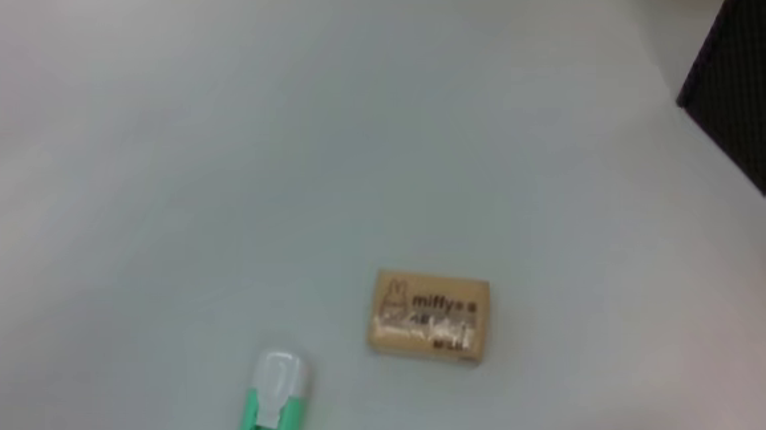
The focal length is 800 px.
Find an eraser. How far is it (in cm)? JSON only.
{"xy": [434, 316], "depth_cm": 22.2}
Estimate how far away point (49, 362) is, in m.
0.246
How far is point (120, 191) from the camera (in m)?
0.261
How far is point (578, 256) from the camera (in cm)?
23.3
